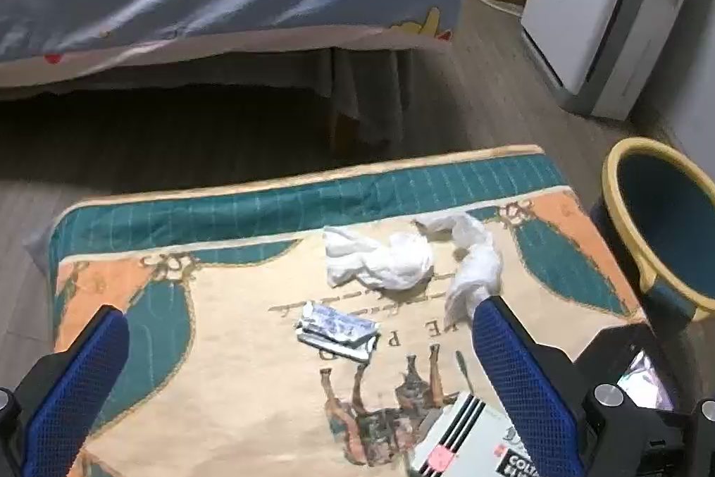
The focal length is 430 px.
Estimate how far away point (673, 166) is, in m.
0.436
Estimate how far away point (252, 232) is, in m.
0.367
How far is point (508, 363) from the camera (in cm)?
8.8
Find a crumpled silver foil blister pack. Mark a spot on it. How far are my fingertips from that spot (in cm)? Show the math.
Where the fingertips would meet: pixel (302, 299), depth ≈ 13.1 cm
Crumpled silver foil blister pack: pixel (337, 331), depth ≈ 30.6 cm
Ahead = object depth - fingertip depth = 30.6 - 13.1 = 17.5 cm
Right of the fingertips ≈ 2.5 cm
Down from the fingertips ≈ 7.2 cm
Distance = √(ahead² + right² + down²) = √(17.5² + 2.5² + 7.2²) = 19.1 cm
